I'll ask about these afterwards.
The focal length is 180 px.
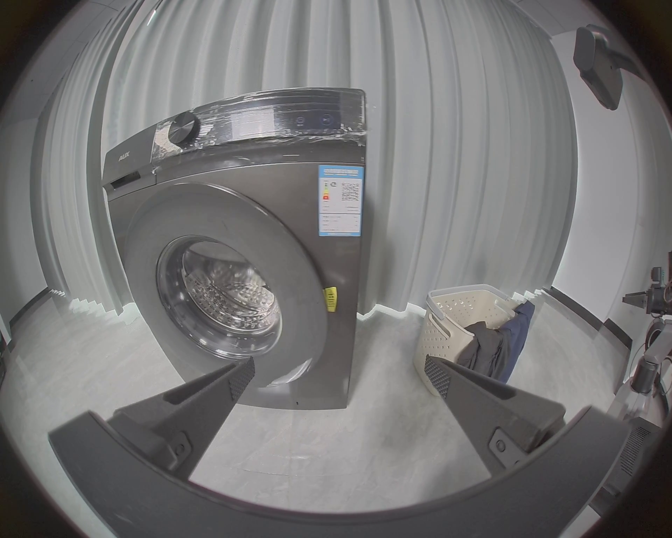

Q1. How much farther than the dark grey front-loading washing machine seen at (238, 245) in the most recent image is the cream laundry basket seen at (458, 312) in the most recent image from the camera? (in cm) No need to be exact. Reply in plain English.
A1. The front-to-back separation from the dark grey front-loading washing machine seen at (238, 245) in the most recent image back to the cream laundry basket seen at (458, 312) in the most recent image is 42 cm.

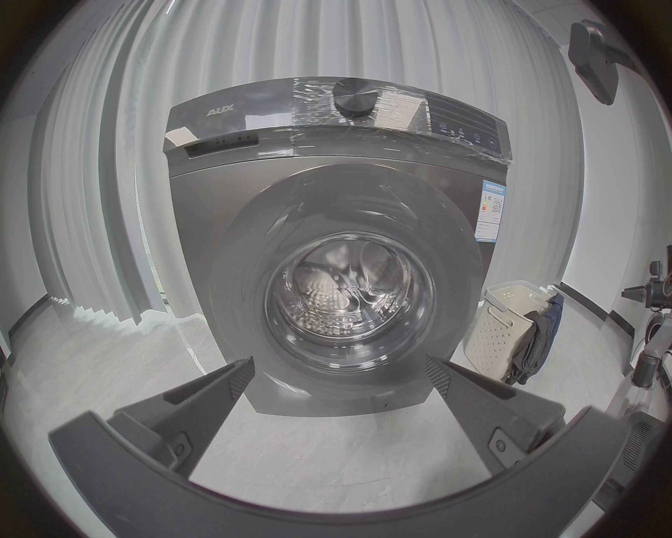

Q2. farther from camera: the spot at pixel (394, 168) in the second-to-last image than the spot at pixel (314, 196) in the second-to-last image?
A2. Yes.

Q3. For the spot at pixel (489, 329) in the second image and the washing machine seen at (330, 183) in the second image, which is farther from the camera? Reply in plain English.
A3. Between the spot at pixel (489, 329) in the second image and the washing machine seen at (330, 183) in the second image, the one lying at greater depth is the spot at pixel (489, 329) in the second image.

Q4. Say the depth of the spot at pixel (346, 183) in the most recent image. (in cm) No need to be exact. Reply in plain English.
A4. Looking through the camera, the spot at pixel (346, 183) in the most recent image is about 21 cm away.

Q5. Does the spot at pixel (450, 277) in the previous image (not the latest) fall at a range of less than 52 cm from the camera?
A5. No.

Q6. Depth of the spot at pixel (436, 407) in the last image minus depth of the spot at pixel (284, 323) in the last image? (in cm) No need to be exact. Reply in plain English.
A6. The spot at pixel (436, 407) in the last image sits deeper in the scene than the spot at pixel (284, 323) in the last image, by 17 cm.

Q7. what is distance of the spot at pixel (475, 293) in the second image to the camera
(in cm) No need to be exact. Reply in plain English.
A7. Looking through the camera, the spot at pixel (475, 293) in the second image is about 27 cm away.

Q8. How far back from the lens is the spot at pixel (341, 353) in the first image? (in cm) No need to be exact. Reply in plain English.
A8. The spot at pixel (341, 353) in the first image appears at a camera distance of 40 cm.

